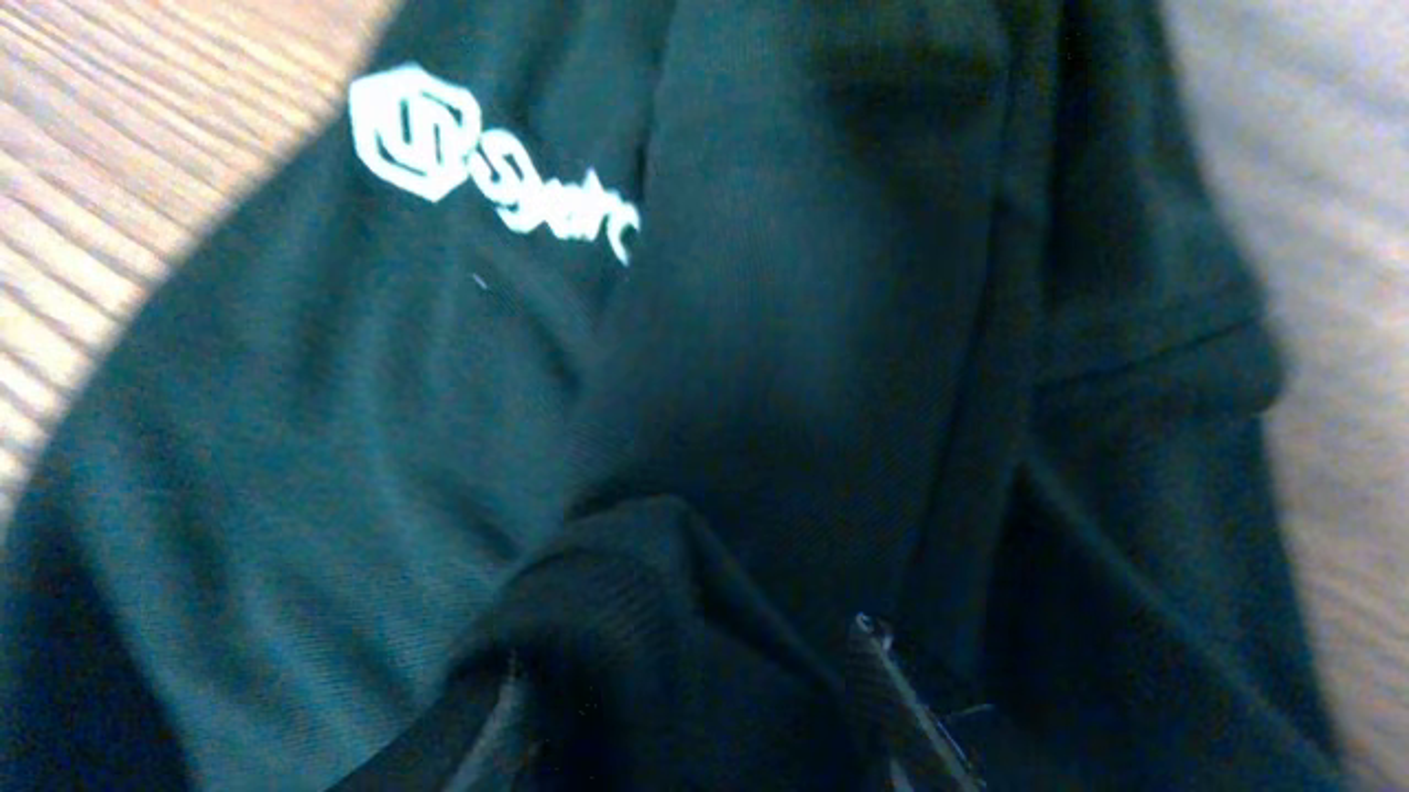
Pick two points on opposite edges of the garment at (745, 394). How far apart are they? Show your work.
Physical span ≈ 22.5 cm
Opposite edges: (82, 394), (1273, 394)
Span in the image = 1273 - 82 = 1191 px
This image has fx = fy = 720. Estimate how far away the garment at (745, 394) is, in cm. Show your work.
Distance = focal length × physical span / span in the image = 720 × 22.5 / 1191 = 13.6 cm
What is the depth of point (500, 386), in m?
0.134
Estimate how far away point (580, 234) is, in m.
0.137
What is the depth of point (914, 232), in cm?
13.0
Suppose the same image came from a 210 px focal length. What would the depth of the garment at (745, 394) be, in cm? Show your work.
Distance = focal length × physical span / span in the image = 210 × 22.5 / 1191 = 4.0 cm
